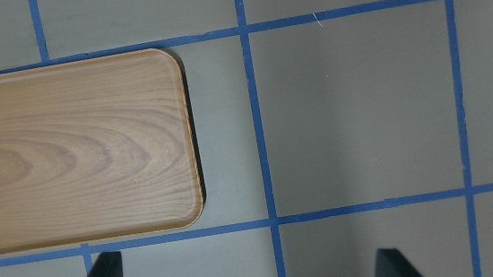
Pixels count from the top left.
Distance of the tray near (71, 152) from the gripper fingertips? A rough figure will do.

40 centimeters

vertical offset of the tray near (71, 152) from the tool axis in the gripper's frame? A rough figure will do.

down 3 centimeters

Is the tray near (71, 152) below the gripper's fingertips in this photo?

no

